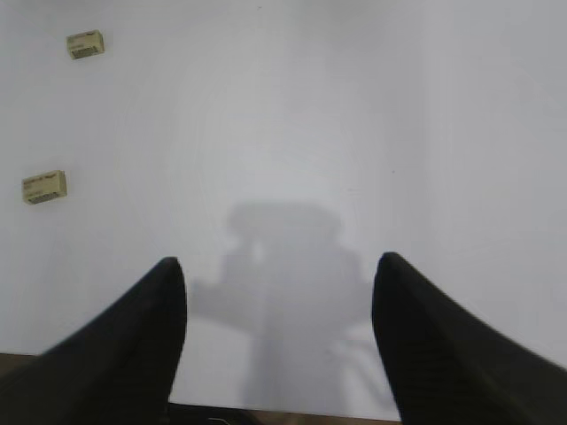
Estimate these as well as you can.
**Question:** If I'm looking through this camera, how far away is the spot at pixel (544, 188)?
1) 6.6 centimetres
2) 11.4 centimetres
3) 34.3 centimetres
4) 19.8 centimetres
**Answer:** 3

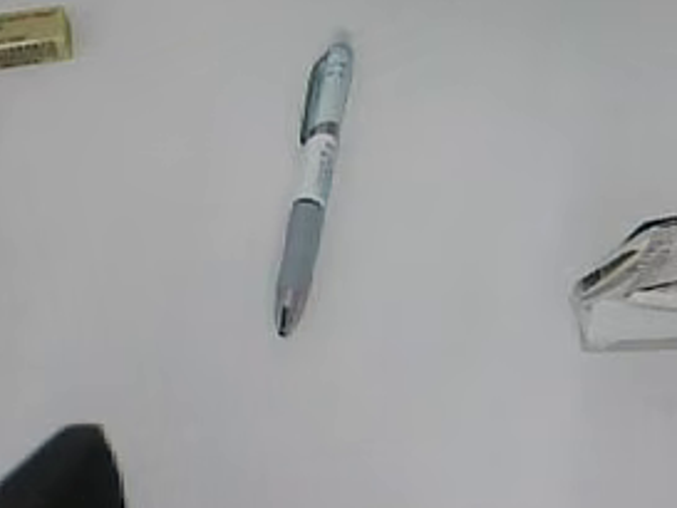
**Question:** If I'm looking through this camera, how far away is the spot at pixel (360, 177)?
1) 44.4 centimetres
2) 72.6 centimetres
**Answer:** 1

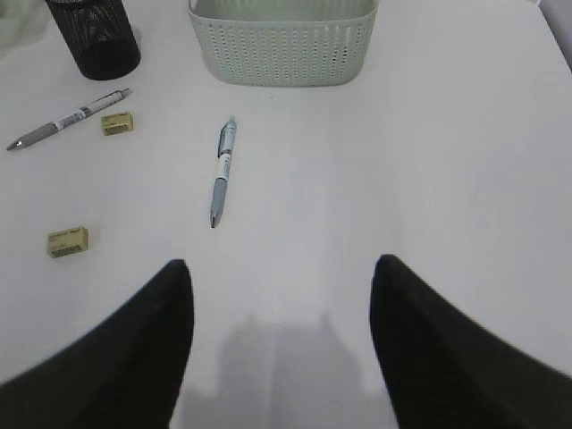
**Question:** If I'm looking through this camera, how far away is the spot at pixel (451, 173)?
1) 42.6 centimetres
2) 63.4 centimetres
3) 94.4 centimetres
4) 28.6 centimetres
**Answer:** 1

